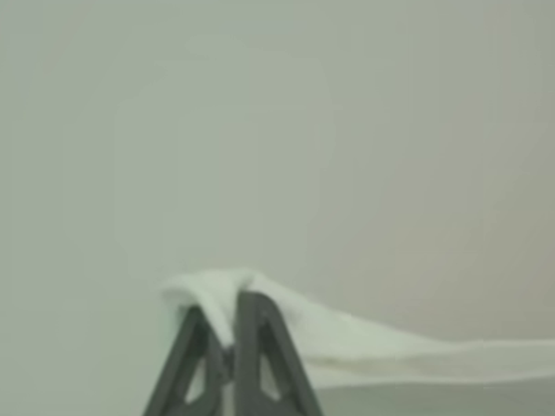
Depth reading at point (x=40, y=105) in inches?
Roughly 11.7 inches.
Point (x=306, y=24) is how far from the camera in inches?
Roughly 12.7 inches.
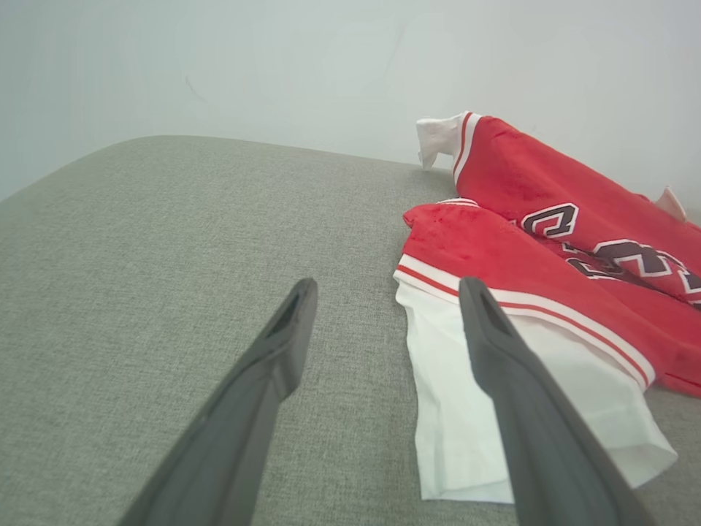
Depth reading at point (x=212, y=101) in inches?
Roughly 23.2 inches.
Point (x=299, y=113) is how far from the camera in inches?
Roughly 22.9 inches.
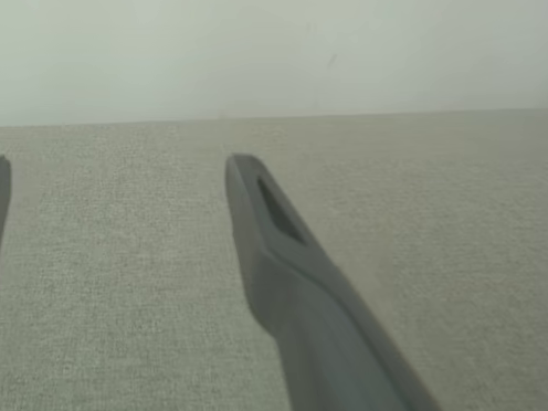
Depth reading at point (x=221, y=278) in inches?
Roughly 10.7 inches.
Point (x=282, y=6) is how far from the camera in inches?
Roughly 22.5 inches.
